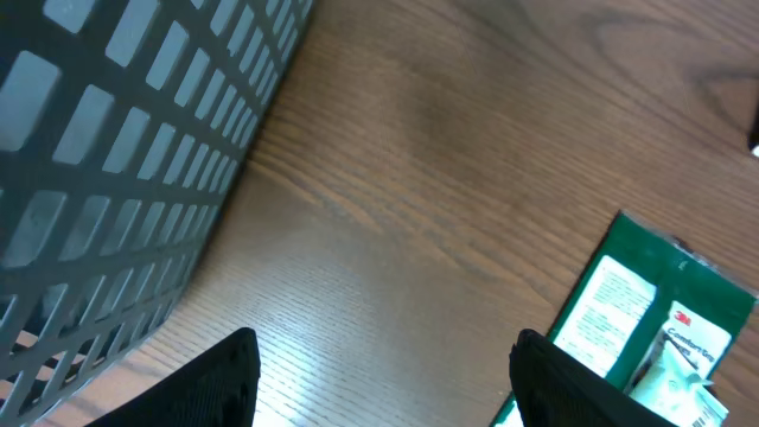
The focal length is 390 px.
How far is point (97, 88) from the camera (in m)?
0.121
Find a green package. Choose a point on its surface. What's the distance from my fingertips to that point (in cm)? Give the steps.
Where the fingertips would meet: at (378, 350), depth: about 9.5 cm
Green package: at (652, 294), depth: about 32.5 cm
Forward = object depth - fingertip depth = 32.5 - 9.5 = 23.0 cm
Right of the fingertips: about 23.1 cm
Down from the fingertips: about 3.5 cm
Straight-line distance = sqrt(forward^2 + right^2 + down^2) = sqrt(23.0^2 + 23.1^2 + 3.5^2) = 32.8 cm
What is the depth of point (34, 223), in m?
0.121
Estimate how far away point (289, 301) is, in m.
0.330
